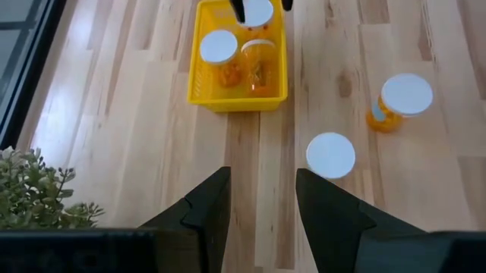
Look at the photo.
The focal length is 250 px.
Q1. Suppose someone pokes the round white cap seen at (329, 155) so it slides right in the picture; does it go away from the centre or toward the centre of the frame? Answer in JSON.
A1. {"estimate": "away from the centre"}

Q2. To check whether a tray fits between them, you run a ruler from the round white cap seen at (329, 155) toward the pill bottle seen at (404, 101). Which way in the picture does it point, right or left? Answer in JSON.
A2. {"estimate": "right"}

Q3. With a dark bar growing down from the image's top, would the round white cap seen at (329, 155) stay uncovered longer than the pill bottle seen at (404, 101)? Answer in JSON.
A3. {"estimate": "yes"}

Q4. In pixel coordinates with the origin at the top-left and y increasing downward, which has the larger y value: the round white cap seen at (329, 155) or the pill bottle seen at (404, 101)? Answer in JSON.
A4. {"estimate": "the round white cap"}

